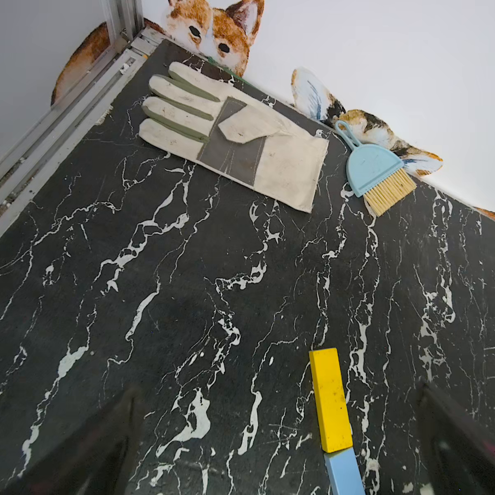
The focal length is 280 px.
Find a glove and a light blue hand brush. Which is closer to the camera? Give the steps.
Glove: pixel (208, 122), depth ≈ 37.5 cm
Light blue hand brush: pixel (379, 179), depth ≈ 43.7 cm
Comparison: 37.5 < 43.7
Answer: glove
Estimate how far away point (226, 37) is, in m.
0.42
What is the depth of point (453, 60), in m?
0.36
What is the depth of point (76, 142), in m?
0.32
